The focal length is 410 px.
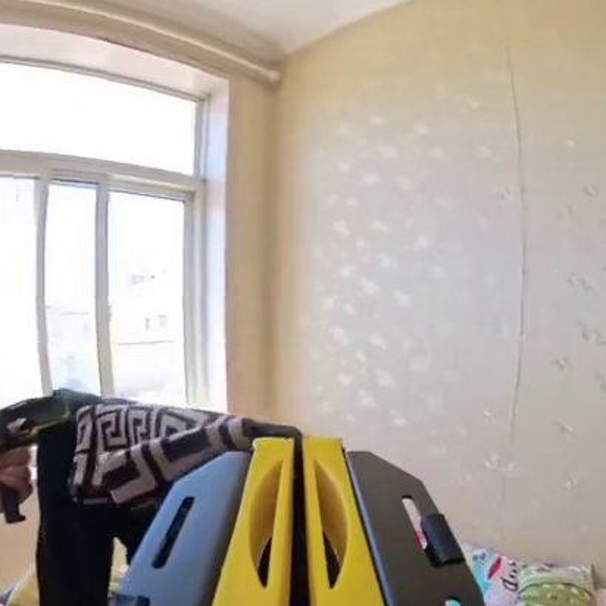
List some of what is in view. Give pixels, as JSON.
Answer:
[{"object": "black long sleeve", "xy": [75, 555]}]

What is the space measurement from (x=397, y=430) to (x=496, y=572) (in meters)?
0.681

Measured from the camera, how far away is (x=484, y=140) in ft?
4.736

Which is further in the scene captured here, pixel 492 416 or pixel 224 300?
pixel 224 300

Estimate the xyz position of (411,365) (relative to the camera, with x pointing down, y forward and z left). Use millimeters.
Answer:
(229, 1587, -424)

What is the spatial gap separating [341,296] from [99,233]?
1.090 m

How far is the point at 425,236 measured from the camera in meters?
1.587

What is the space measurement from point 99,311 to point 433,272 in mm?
1376

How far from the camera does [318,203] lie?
1955 mm

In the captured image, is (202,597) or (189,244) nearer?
(202,597)

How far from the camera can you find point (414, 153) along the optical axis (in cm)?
164.2

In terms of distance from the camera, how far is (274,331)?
2.086m

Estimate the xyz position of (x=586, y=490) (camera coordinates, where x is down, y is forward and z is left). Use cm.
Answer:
(54.0, 109.3, -96.3)

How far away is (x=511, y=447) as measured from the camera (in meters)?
1.293

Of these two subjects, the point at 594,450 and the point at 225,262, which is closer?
the point at 594,450

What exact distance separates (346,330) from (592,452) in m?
1.082

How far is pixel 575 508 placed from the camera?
3.611 ft

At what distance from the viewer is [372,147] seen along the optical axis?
5.825 feet
